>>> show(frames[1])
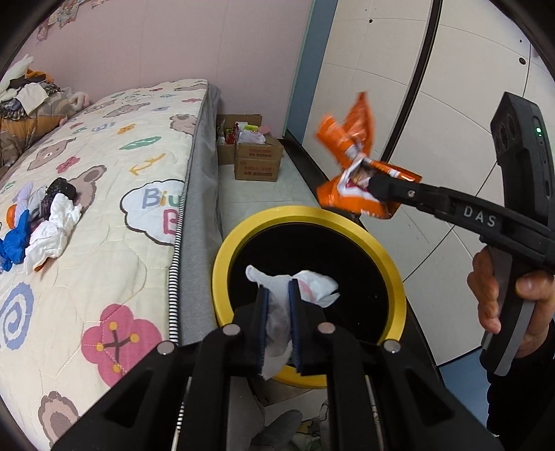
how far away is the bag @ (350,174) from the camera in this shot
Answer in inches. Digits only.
6.2
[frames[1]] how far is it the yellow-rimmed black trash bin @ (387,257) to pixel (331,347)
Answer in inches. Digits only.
11.6
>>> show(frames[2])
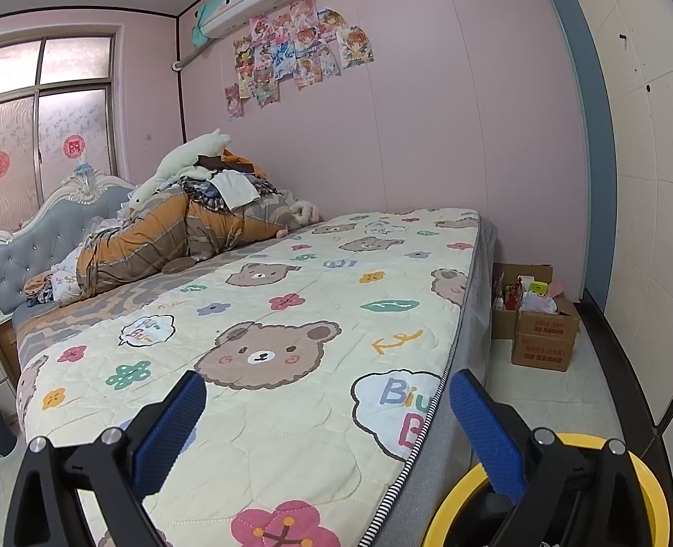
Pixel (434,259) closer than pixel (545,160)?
yes
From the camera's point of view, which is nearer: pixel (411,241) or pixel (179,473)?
pixel (179,473)
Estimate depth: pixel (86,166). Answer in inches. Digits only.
59.2
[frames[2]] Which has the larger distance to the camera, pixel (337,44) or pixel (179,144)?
pixel (179,144)
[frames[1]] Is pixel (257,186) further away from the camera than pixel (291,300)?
yes
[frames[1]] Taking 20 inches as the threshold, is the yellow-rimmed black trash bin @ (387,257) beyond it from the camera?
no
